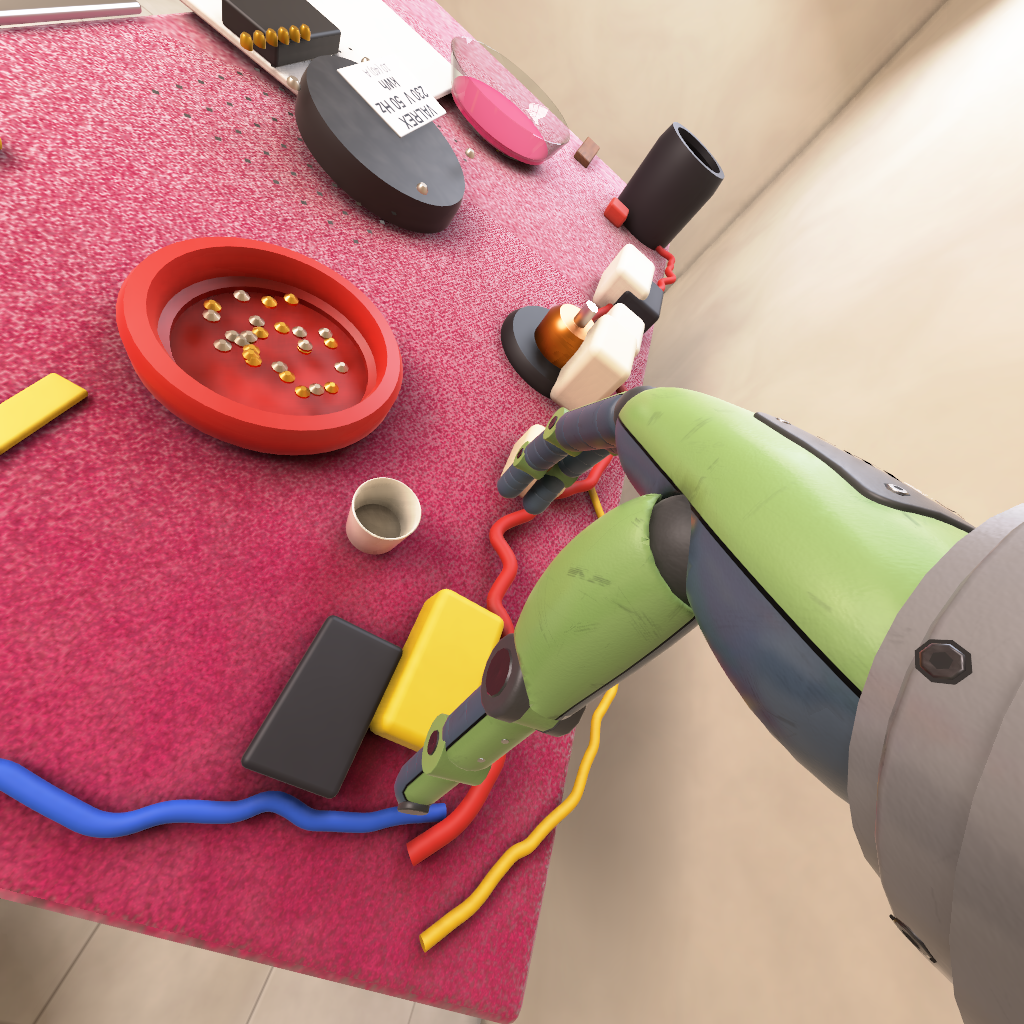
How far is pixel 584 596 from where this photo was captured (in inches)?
3.31

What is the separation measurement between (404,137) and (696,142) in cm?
93.3

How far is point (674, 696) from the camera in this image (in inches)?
38.69

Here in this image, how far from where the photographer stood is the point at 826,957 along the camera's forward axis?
55.6 centimetres

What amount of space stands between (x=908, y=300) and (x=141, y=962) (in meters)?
2.102

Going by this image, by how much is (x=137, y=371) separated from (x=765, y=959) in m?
1.069

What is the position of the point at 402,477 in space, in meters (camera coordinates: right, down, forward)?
(-0.135, -0.043, 0.524)

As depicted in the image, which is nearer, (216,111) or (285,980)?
(216,111)

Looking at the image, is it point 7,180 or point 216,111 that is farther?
point 216,111

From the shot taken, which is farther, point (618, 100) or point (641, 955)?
point (618, 100)

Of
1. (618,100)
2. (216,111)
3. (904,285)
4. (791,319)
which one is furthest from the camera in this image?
(618,100)

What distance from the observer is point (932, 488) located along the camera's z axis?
75.2 centimetres

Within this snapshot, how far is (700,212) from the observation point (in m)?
2.380

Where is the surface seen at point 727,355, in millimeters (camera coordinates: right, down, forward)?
(826, -600, 1623)

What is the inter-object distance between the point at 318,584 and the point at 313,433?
0.153 m

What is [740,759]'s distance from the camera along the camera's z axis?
2.566 feet

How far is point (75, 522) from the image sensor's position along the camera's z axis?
1.150 feet

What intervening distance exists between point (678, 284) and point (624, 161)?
2.358 ft

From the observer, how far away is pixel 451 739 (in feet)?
0.396

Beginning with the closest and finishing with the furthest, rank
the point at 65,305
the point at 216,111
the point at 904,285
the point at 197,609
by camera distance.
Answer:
the point at 197,609
the point at 65,305
the point at 216,111
the point at 904,285

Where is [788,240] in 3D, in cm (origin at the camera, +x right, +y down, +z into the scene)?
(111.2, -109.2, 170.3)

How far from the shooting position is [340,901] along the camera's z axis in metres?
0.338

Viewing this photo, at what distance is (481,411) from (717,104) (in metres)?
2.522
